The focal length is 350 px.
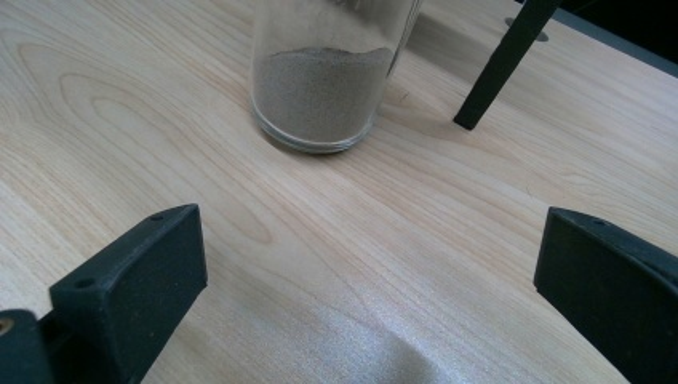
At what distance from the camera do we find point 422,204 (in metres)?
0.15

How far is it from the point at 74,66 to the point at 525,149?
223 mm

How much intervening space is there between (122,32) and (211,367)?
0.16 meters

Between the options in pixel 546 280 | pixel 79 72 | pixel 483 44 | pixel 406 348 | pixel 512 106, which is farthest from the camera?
pixel 483 44

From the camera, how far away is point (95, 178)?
0.12 metres

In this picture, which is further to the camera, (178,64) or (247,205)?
(178,64)

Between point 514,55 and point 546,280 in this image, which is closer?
point 546,280

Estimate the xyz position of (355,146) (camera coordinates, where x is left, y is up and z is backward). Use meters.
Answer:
(-0.008, 0.021, -0.160)

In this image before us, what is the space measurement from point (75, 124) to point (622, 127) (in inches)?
12.44

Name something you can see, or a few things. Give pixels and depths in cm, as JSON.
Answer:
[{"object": "small jar", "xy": [323, 88], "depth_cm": 12.5}]

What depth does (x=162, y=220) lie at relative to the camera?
0.07 meters

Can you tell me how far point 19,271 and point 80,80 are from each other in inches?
3.37

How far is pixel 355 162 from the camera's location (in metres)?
0.15

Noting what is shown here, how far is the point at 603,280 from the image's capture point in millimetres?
69

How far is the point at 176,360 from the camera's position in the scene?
0.09 metres

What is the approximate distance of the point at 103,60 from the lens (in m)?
0.15

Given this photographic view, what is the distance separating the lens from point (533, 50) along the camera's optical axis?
286 millimetres

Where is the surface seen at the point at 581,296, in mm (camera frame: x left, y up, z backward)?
(-52, -23, -74)
